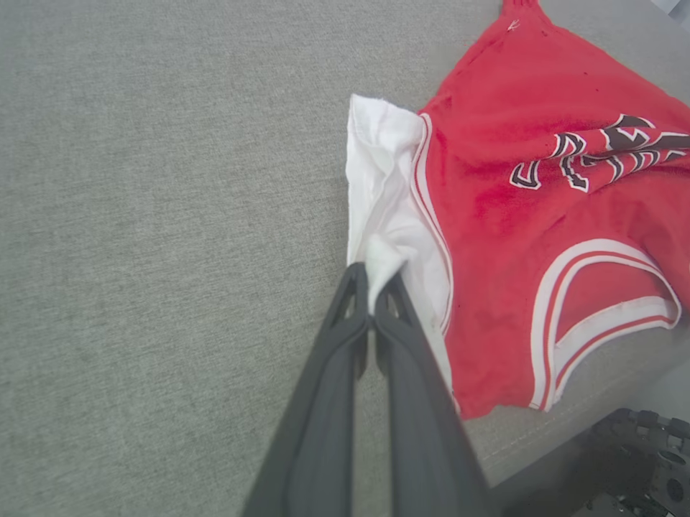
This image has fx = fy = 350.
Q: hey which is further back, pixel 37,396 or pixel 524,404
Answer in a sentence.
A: It would be pixel 524,404.
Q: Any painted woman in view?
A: No
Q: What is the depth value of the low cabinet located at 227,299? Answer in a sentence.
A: This image doesn't seem to have a low cabinet in it.
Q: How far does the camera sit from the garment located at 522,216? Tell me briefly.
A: Estimated at 21.9 centimeters.
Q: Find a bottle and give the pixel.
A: I can't spot any bottle.
